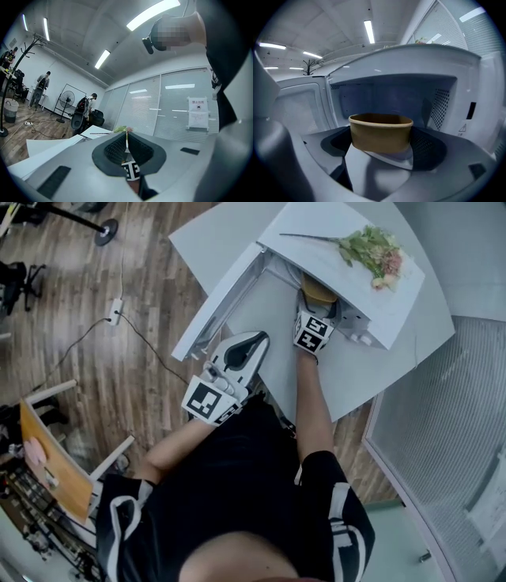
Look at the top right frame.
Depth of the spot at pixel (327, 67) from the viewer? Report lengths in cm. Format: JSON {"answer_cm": 375.2}
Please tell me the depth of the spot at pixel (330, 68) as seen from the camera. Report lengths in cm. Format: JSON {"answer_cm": 379.3}
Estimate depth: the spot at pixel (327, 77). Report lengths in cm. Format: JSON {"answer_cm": 18.0}
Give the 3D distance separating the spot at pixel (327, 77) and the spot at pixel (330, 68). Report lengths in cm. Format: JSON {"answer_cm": 594.4}
